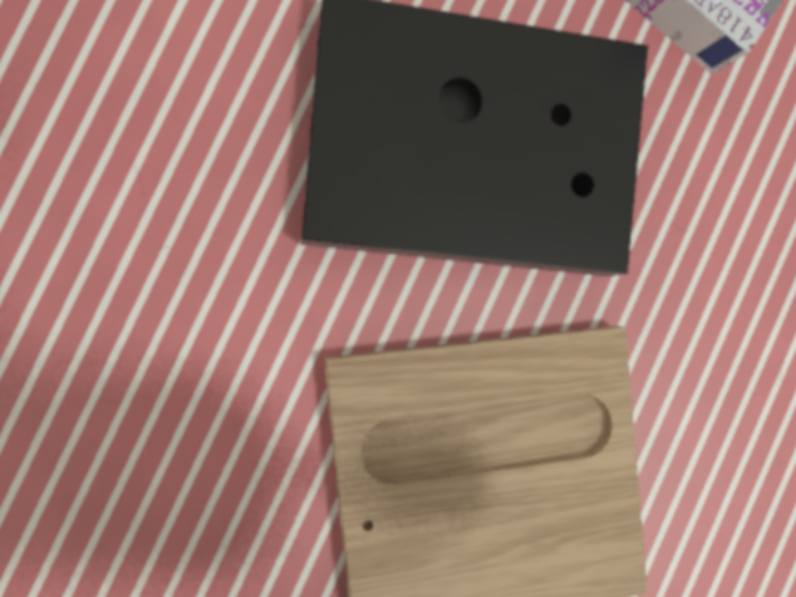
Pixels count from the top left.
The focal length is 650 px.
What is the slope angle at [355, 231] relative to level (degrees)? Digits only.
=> 0
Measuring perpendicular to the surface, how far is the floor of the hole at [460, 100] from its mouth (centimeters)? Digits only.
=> 0.8
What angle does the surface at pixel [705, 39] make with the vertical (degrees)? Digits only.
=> 0
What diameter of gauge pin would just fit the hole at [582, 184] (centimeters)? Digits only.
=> 1.0
